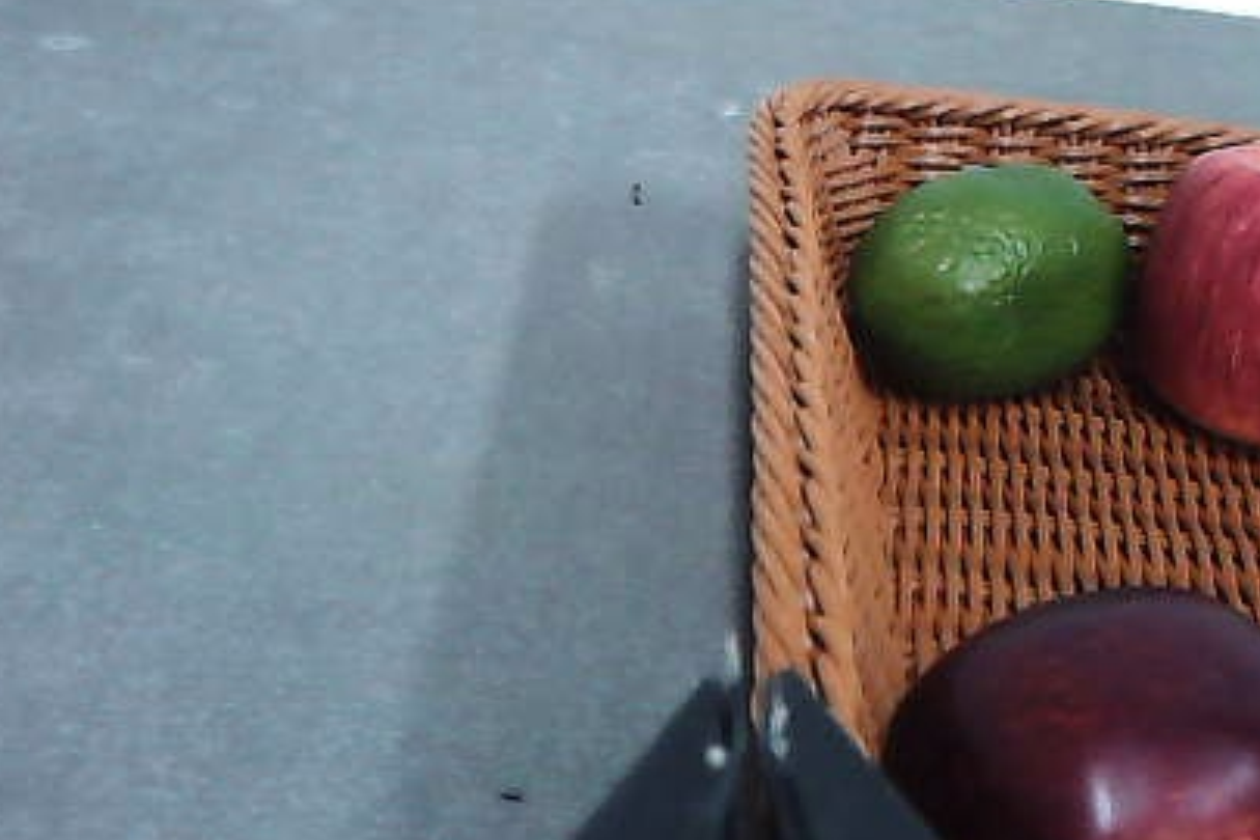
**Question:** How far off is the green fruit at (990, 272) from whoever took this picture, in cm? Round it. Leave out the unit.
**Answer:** 34

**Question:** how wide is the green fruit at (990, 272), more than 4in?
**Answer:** no

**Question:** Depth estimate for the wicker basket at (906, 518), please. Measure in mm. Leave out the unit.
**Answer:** 325

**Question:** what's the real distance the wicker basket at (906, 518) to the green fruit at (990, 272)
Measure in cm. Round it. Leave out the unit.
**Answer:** 6

